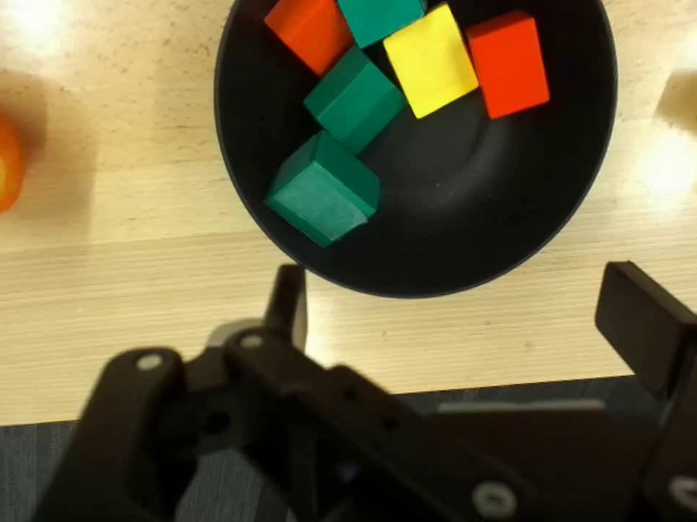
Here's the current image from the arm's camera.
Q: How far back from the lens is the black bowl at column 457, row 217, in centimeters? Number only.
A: 29.2
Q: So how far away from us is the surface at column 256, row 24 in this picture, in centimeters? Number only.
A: 23.8
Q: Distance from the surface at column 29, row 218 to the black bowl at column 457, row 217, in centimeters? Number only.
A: 25.4
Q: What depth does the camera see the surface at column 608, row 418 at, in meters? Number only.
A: 0.090
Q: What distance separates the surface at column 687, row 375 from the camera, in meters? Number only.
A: 0.093
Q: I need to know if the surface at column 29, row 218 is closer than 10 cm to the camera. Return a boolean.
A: False
